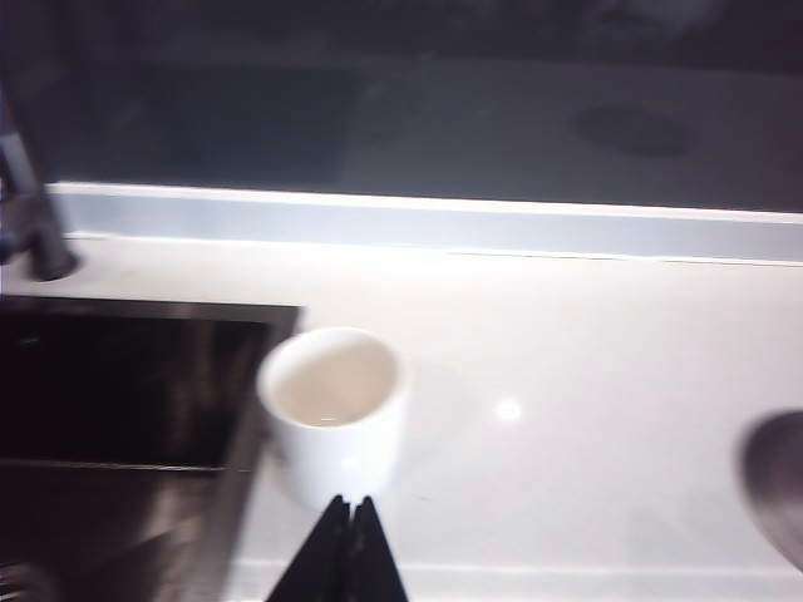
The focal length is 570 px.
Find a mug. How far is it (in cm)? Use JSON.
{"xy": [333, 383], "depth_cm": 39.6}
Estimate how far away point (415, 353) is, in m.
0.487
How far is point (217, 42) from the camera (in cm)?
49.4
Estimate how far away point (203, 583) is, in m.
0.326
